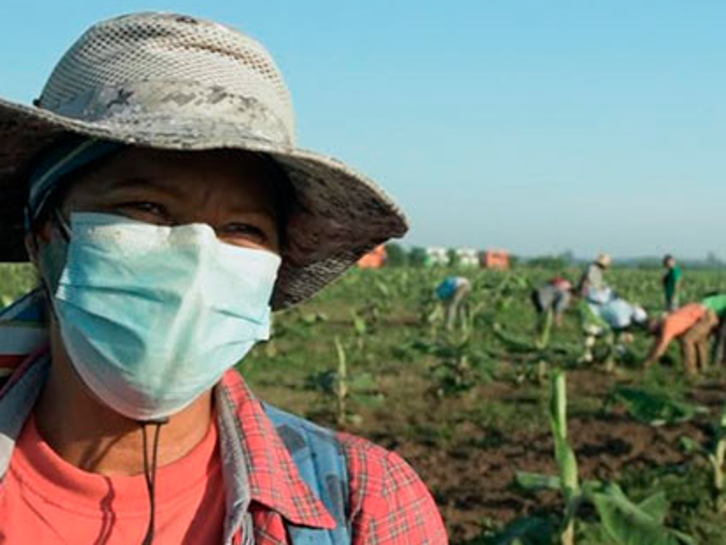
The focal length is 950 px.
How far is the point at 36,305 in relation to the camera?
5.41 feet

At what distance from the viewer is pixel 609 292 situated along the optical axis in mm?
13096

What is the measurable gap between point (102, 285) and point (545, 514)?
508 centimetres

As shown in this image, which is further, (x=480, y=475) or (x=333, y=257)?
(x=480, y=475)

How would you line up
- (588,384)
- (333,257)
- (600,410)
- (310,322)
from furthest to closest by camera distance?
(310,322), (588,384), (600,410), (333,257)

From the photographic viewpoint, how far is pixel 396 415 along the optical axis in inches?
376

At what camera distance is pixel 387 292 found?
85.6 ft

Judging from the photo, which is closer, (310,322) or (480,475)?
(480,475)

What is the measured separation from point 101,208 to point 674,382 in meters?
11.1

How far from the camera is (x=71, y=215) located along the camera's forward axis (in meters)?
1.42

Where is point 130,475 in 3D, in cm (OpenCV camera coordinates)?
(-35, 31, 143)

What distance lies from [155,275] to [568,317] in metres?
21.7

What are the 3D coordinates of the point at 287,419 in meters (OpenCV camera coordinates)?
(-0.12, 0.24, 1.54)

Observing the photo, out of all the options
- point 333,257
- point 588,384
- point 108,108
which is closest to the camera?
point 108,108

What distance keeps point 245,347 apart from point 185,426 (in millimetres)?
155

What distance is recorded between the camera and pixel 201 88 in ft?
4.47

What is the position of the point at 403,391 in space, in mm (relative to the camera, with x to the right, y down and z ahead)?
(478, 1404, 11160)

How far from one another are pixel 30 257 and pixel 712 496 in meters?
5.44

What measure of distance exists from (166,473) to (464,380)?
31.5 feet

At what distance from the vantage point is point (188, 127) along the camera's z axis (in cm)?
130

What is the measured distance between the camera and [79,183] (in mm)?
1411

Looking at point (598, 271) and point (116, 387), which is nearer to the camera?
point (116, 387)

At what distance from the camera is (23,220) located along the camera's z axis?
65.9 inches
